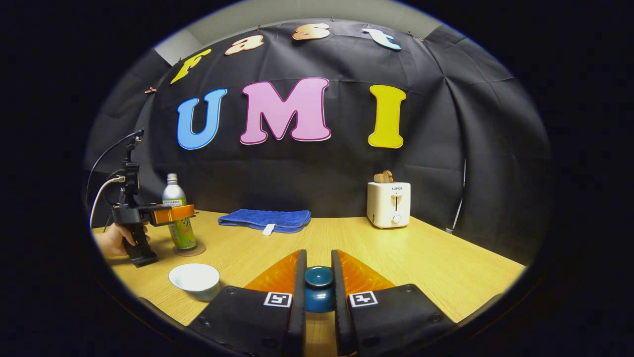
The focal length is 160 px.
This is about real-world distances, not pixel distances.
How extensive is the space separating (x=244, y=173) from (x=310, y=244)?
460 millimetres

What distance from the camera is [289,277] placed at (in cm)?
9.2

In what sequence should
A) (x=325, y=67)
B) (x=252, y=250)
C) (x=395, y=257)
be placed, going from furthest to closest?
(x=325, y=67) > (x=252, y=250) > (x=395, y=257)

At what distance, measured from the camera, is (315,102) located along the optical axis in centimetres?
57.4

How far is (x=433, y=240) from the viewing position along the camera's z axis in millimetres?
334

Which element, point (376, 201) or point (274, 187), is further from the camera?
point (274, 187)

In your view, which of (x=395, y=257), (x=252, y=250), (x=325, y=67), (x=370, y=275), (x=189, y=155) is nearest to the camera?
(x=370, y=275)

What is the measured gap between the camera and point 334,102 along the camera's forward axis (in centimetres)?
57.5

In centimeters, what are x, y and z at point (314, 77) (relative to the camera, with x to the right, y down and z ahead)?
(-1.3, -51.6, 54.4)

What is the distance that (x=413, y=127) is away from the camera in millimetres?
568

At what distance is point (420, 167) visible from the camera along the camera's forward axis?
0.593m

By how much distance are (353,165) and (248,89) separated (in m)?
0.613

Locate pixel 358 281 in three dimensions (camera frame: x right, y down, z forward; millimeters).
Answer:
(27, 74, 83)

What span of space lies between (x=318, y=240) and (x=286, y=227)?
0.465ft

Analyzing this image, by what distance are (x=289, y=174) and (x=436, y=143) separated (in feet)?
2.219

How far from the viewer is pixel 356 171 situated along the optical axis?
0.665 m

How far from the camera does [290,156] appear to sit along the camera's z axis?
64.4 cm

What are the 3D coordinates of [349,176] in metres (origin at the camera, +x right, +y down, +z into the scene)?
(0.135, -0.029, 0.671)

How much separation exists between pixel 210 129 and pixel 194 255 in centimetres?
61.3

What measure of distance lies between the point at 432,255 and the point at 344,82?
74.8cm

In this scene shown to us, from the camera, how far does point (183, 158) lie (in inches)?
23.99

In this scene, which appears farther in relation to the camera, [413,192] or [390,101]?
[413,192]

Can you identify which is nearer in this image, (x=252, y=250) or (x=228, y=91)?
(x=252, y=250)
